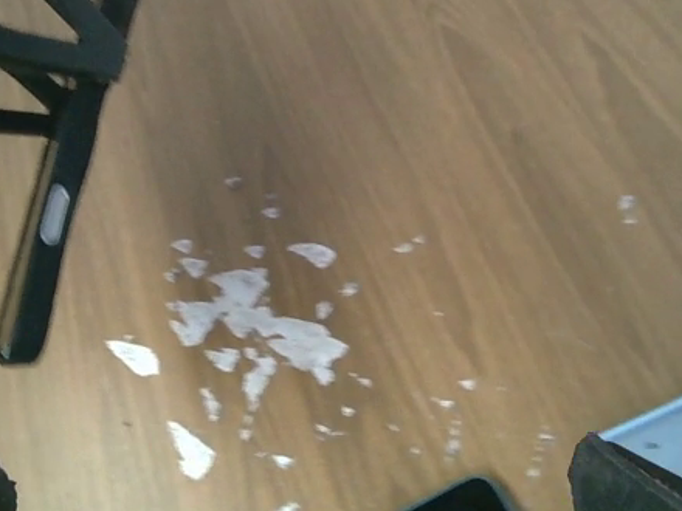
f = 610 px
depth of the surface at <628, 443> (inches) = 11.6
measured distance the surface at <363, 53> to the surface at <476, 6> (inches) = 3.3
the surface at <223, 44> observed depth (inches) = 17.2
